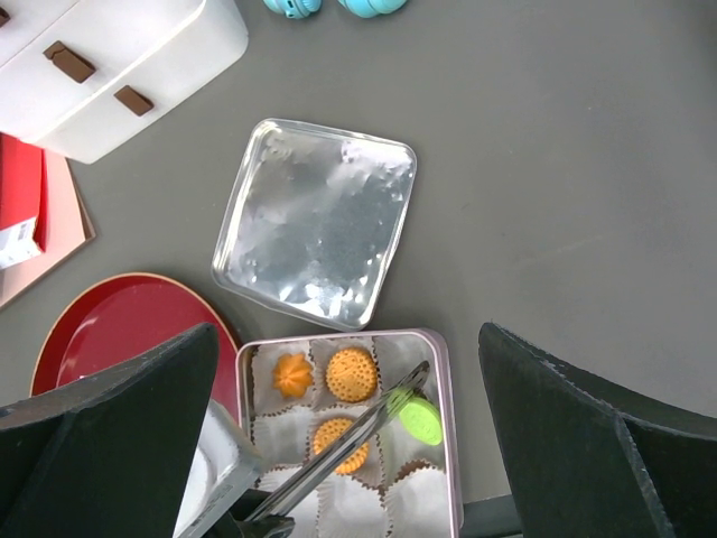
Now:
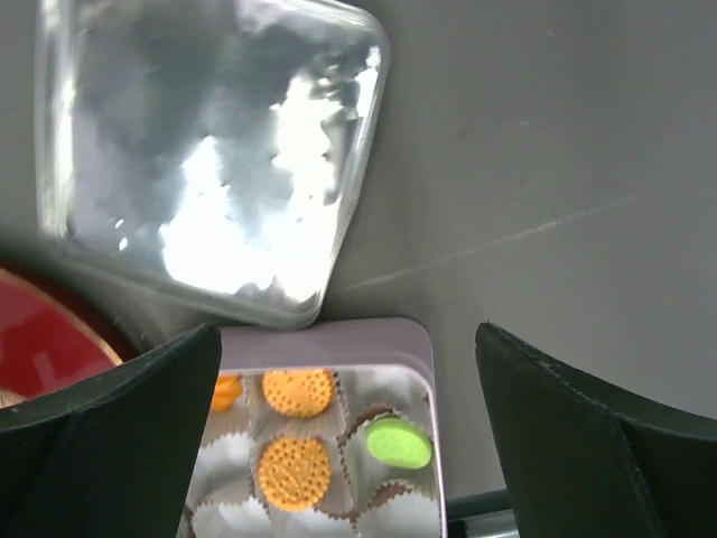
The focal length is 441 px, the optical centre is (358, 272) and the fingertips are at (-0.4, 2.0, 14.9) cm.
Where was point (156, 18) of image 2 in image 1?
[299, 154]
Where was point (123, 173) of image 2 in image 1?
[264, 235]
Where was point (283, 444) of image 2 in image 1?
[335, 423]
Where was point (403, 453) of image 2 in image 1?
[424, 428]
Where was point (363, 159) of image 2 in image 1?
[400, 225]
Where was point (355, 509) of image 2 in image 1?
[384, 483]
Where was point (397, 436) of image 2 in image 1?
[420, 412]
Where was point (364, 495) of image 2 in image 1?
[392, 470]
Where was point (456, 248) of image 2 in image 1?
[460, 278]
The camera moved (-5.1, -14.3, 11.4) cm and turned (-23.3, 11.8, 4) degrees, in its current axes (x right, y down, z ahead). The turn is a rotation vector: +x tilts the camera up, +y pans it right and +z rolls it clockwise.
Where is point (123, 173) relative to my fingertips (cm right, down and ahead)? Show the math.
Same point in image 1: (264, 235)
Lens distortion: small
Without the rotation = (264, 235) rotated by (23.3, -11.8, -4) degrees = (132, 37)
Shift in y = 37 - 173 = -136 px
Pixels from centre = 37 - 272 = -235 px
Depth = (focal length · move down - pixels from centre · move ahead) / shift = (441 · (-14.3) - (-235) · 11.4) / (-136) = (-6306.3 - (-2679)) / (-136) = -3627.3 / (-136) = 26.7 cm
Right of the camera ≈ -14.4 cm
Down from the camera ≈ -6.1 cm
From the fingertips = (right, down, depth) - fingertips = (-14.4, -6.1, 26.7) - (-0.4, 2.0, 14.9) = (-14.0, -8.1, 11.8) cm
Would closing now pinch that exact spot? no
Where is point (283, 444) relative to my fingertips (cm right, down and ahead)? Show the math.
Same point in image 1: (335, 423)
Lens distortion: small
Without the rotation = (335, 423) rotated by (23.3, -11.8, -4) degrees = (248, 244)
Shift in y = 244 - 444 = -200 px
Pixels from centre = 244 - 272 = -28 px
Depth = (focal length · move down - pixels from centre · move ahead) / shift = (441 · (-14.3) - (-28) · 11.4) / (-200) = (-6306.3 - (-319.2)) / (-200) = -5987.1 / (-200) = 29.9 cm
Right of the camera = (x - centre x) · depth / focal length = (283 - 358) · 29.9 / 441 = -5.1 cm
Down from the camera = (y - centre y) · depth / focal length = (444 - 272) · 29.9 / 441 = 11.7 cm
From the fingertips = (right, down, depth) - fingertips = (-5.1, 11.7, 29.9) - (-0.4, 2.0, 14.9) = (-4.7, 9.7, 15.0) cm
Would closing now pinch that exact spot? no
